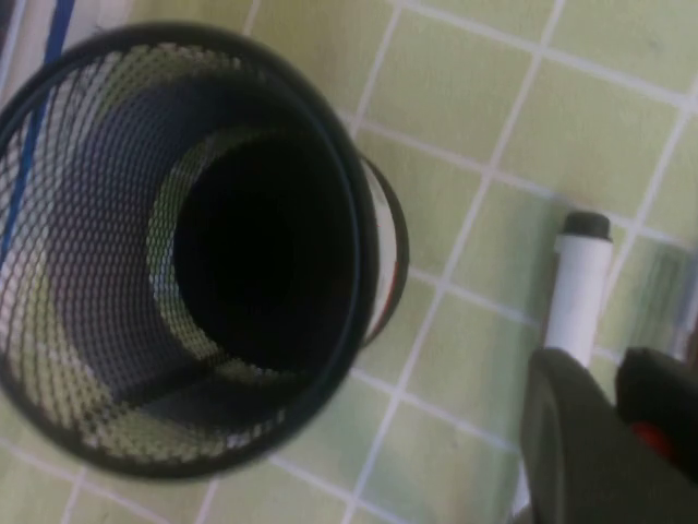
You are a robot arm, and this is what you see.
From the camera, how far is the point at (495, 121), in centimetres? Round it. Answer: ~22 cm
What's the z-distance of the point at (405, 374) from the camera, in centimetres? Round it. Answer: ~23 cm
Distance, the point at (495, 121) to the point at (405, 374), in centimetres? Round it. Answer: ~9 cm
